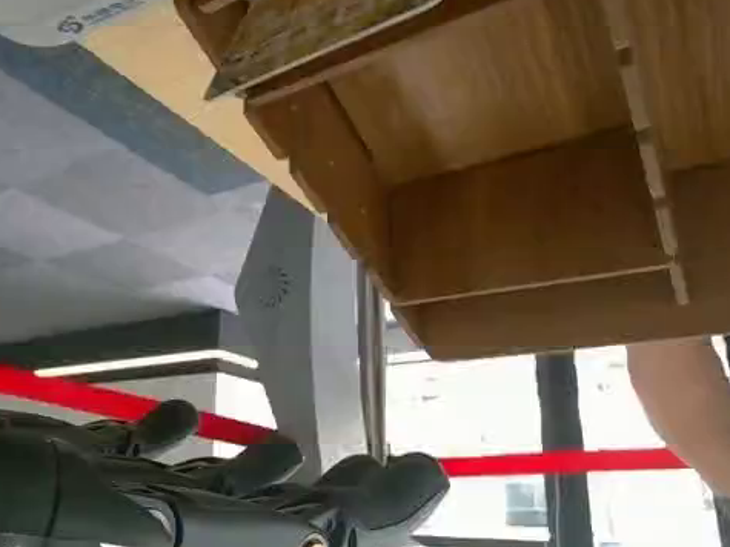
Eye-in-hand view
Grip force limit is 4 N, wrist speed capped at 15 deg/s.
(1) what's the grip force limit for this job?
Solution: 4 N
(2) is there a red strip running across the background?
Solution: yes, there is
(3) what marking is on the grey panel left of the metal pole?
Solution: a ring of small dark slots or holes
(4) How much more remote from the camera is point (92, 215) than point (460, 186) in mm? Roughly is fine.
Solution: about 2070 millimeters
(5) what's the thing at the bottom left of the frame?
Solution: black robot hand
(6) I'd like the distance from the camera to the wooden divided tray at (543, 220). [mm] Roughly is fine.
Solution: about 253 millimeters
